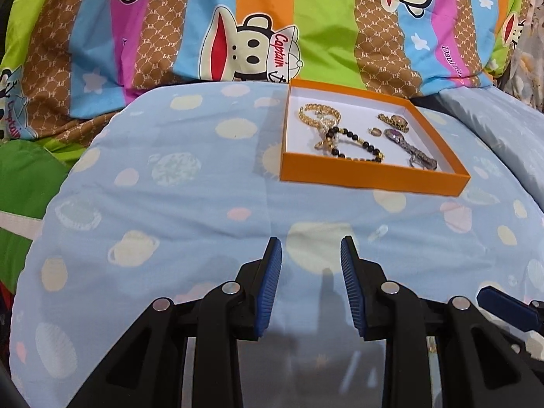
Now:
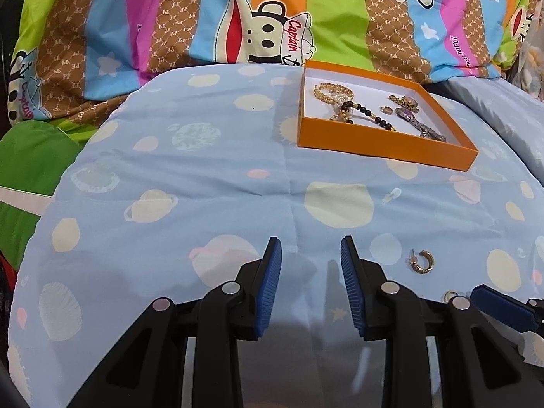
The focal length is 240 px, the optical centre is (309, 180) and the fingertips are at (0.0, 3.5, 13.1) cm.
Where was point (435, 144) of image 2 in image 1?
[426, 173]
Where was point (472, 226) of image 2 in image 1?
[462, 259]
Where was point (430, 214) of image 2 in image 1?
[418, 250]
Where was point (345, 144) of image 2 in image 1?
[329, 177]
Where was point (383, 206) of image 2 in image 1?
[369, 245]
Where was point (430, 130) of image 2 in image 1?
[420, 153]
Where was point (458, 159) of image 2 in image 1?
[449, 186]
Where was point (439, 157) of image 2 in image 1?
[429, 185]
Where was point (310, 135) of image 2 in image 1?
[294, 170]
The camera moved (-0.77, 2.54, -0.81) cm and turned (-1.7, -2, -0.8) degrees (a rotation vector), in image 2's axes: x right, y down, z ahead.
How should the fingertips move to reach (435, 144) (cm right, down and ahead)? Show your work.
Match in image 1: (426, 173)
Lens distortion: too large to triangulate
Estimated depth ≈ 22.0 cm
Right of the camera ≈ 13.0 cm
Down from the camera ≈ -3.7 cm
From the fingertips = (right, down, depth) − fingertips = (13.0, -3.7, 22.0) − (0.0, 3.5, 13.1) = (13.0, -7.2, 8.9) cm
Would closing now pinch that exact spot? no
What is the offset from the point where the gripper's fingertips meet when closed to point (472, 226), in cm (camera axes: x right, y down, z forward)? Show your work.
Match in image 1: (462, 259)
Lens distortion: too large to triangulate
Estimated depth ≈ 18.3 cm
Right of the camera ≈ 15.3 cm
Down from the camera ≈ 4.3 cm
From the fingertips = (right, down, depth) − fingertips = (15.3, 4.3, 18.3) − (0.0, 3.5, 13.1) = (15.3, 0.8, 5.2) cm
Would closing now pinch that exact spot? no
